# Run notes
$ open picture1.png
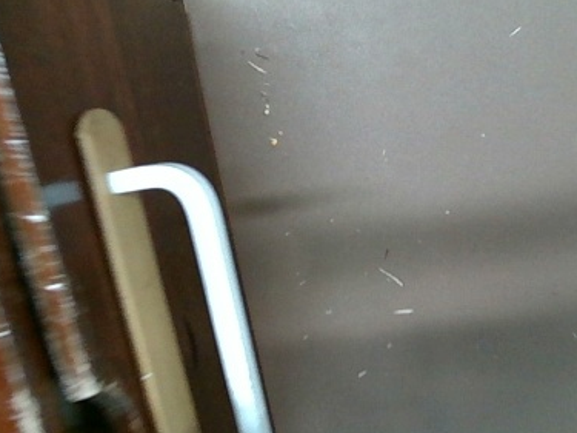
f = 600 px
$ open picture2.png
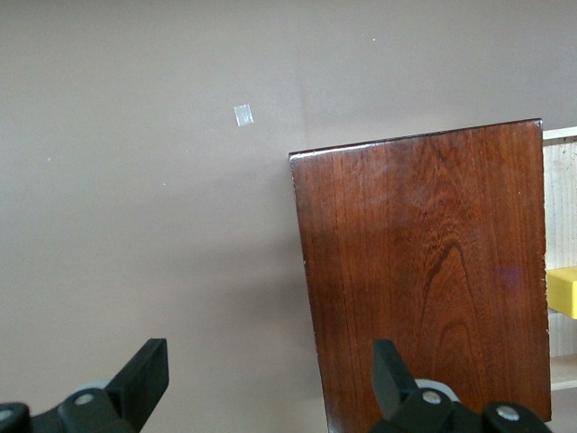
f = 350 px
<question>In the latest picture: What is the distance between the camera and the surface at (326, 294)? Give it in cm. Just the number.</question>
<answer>36.3</answer>
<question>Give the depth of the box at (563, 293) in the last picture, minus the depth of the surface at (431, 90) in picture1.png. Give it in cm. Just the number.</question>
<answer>10.6</answer>
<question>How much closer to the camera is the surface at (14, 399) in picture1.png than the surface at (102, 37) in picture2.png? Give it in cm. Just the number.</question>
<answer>35.5</answer>
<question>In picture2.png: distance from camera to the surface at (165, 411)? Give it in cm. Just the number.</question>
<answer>60.7</answer>
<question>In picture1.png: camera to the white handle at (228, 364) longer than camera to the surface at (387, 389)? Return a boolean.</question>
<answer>False</answer>
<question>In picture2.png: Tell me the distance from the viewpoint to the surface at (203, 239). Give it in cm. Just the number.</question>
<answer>56.2</answer>
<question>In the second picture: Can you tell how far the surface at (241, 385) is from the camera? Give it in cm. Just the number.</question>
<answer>60.2</answer>
